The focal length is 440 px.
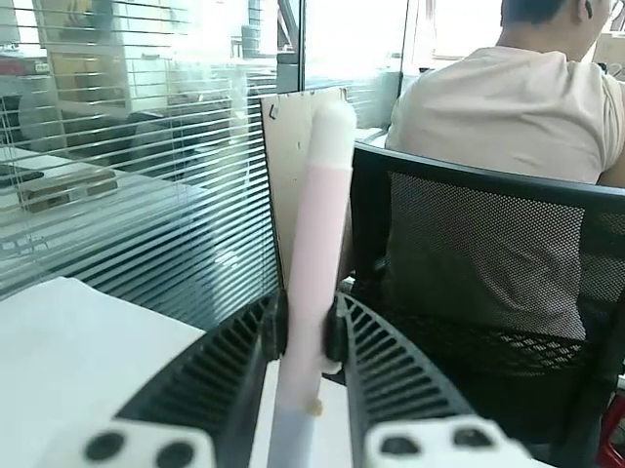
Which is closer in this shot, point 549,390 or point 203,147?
point 549,390

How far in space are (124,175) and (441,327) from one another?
60.0 cm

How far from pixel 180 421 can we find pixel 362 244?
2.223 feet

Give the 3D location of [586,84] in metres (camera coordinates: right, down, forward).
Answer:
(0.374, -0.213, 0.626)

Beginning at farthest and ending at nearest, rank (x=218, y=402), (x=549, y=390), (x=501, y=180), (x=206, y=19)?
1. (x=206, y=19)
2. (x=549, y=390)
3. (x=501, y=180)
4. (x=218, y=402)

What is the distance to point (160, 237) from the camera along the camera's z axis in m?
0.857

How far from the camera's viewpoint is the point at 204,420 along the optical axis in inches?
3.42

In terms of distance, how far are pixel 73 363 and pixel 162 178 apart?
0.424m

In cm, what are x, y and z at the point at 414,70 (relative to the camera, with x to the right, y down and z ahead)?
(34.3, -61.4, 165.3)

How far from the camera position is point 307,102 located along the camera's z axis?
1.080 meters

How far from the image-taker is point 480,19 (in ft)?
5.570

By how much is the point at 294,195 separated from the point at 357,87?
0.524m

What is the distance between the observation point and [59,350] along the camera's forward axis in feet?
1.731

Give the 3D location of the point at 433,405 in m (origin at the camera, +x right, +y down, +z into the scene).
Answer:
(0.023, 0.035, 0.090)

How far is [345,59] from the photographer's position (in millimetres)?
1306

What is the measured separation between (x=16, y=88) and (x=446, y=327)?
71.8 centimetres

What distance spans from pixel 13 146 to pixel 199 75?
0.371 meters

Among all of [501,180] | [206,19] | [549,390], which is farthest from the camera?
[206,19]

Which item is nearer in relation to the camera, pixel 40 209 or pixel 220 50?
pixel 40 209

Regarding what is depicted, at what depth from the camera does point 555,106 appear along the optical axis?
0.632 m

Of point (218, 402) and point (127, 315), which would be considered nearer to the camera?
point (218, 402)

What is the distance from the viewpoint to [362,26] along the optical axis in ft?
4.447

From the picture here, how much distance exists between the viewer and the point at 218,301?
1005 millimetres
